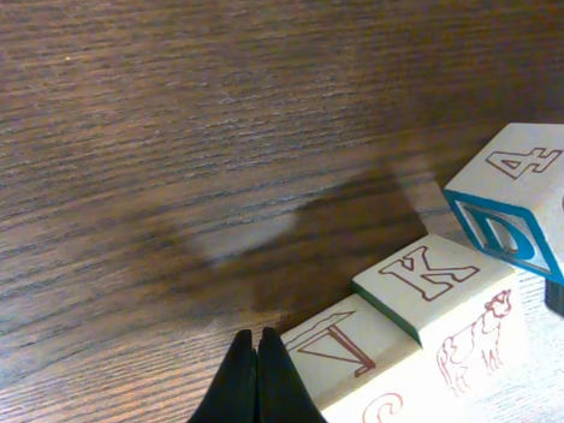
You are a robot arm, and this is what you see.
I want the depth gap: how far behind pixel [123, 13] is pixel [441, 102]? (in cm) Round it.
Around 4cm deeper.
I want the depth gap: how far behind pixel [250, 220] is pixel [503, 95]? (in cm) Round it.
Around 2cm deeper.
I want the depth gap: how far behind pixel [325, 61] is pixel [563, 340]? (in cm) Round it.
Around 7cm deeper.
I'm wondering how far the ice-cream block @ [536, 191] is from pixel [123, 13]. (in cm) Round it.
11cm or so.
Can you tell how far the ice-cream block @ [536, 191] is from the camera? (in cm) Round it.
10cm.
